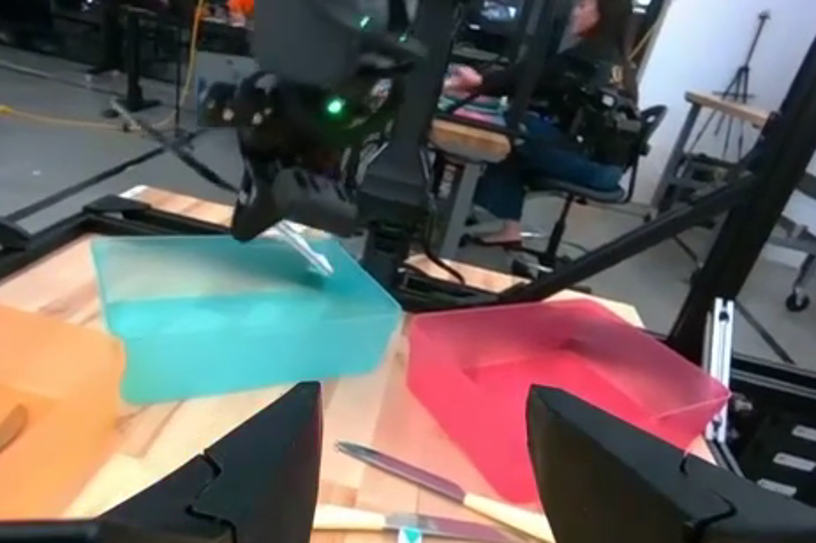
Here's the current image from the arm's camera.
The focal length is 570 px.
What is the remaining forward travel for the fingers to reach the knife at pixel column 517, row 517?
Around 24.2 centimeters
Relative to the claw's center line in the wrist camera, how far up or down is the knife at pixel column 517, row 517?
22.9 centimeters down
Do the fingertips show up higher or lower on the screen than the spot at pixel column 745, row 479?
Higher
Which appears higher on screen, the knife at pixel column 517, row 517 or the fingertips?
The fingertips
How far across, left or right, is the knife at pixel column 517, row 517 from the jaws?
9.4 centimeters to the right
